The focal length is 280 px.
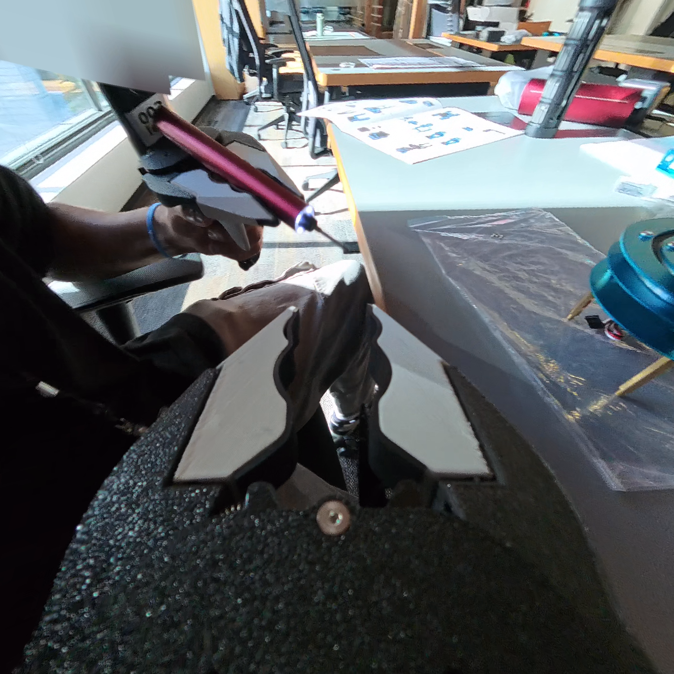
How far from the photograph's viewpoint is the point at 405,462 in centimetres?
6.6

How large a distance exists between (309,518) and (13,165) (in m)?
2.33

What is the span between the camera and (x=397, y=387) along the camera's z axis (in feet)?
0.28

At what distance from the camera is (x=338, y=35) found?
2.88m

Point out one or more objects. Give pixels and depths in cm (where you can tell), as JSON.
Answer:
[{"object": "printed parts sheet", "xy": [412, 127], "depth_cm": 57.0}, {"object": "screwdriver", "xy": [233, 167], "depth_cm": 20.4}, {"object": "clear plastic bag", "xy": [510, 291]}]

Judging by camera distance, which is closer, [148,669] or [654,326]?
[148,669]

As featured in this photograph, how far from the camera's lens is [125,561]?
49 millimetres

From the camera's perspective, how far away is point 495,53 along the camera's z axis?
7.214 ft

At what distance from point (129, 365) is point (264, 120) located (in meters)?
4.08

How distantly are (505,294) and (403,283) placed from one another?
0.09 metres

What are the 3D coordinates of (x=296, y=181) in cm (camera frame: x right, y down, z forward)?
(-32.1, -121.8, 221.7)

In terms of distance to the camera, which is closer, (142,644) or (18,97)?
(142,644)

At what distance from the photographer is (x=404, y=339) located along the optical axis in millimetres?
107

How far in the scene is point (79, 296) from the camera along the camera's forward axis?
1.263 ft

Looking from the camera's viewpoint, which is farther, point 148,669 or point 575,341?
point 575,341

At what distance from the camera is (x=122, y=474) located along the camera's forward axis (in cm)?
6.3

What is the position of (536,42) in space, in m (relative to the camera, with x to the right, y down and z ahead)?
(1.215, -1.798, 1.725)

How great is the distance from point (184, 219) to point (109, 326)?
266 millimetres
